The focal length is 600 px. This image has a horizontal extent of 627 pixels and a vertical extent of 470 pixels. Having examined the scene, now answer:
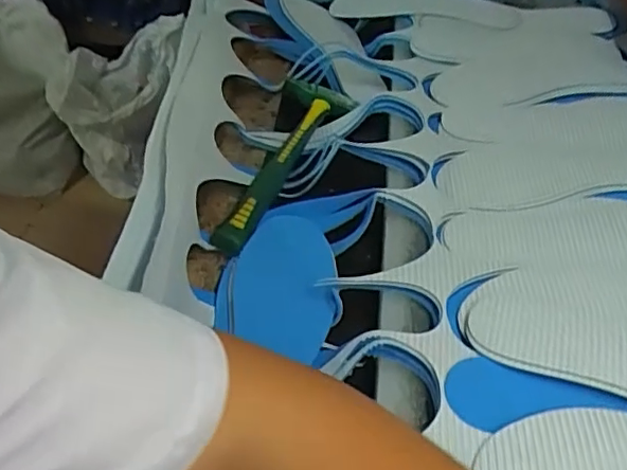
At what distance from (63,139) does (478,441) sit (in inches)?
62.58

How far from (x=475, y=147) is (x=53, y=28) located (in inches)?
53.42

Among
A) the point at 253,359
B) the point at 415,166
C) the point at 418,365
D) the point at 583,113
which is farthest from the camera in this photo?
the point at 583,113

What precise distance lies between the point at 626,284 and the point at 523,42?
16.00 inches

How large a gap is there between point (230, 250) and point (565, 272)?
0.308m

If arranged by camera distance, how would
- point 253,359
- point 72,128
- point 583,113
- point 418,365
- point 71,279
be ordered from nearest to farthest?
1. point 71,279
2. point 253,359
3. point 418,365
4. point 583,113
5. point 72,128

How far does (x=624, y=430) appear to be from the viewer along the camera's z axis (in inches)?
17.03

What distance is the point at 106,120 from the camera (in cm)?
165.4

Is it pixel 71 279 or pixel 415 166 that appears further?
pixel 415 166

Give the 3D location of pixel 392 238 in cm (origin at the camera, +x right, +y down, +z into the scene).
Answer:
(7.7, 0.4, 58.9)

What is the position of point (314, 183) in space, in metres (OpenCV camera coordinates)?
(0.001, -0.055, 0.641)

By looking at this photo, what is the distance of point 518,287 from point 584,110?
28.1cm

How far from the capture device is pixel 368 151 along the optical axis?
0.627m

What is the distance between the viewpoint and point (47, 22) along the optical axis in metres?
1.577

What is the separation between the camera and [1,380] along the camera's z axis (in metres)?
0.193

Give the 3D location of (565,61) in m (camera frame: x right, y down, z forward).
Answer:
(0.339, -0.234, 0.810)

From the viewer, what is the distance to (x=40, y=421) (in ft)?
0.663

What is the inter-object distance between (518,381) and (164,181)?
34.7cm

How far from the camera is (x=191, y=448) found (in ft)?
0.811

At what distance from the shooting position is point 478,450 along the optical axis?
0.423 meters

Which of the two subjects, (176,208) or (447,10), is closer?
(176,208)

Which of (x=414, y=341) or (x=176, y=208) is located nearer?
(x=414, y=341)

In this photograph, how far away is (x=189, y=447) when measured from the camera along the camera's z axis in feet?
0.809
